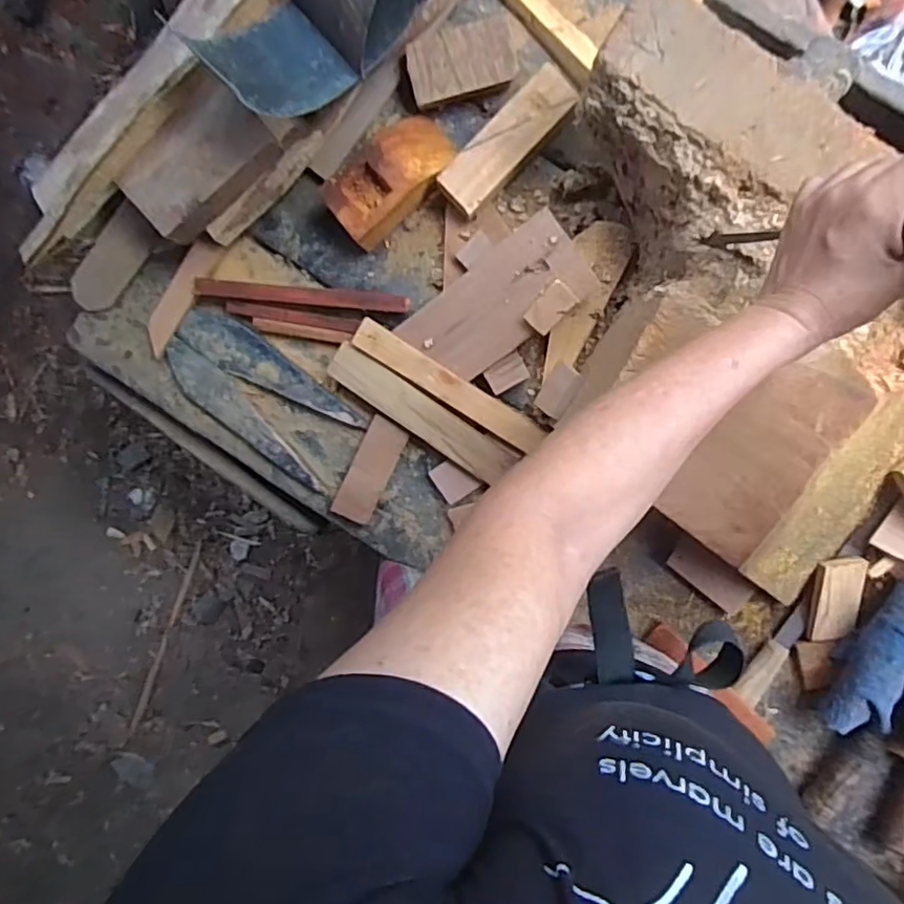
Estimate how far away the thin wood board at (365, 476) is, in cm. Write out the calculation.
Edge pixels: (393, 423), (346, 519)
True span ≈ 11.6 cm
Span in the image = √((393 - 346)² + (519 - 423)²) = 107 px
Focal length ≈ 620 px
Distance from the camera = focal length × true span / span in the image = 620 × 11.6 / 107 = 67.2 cm
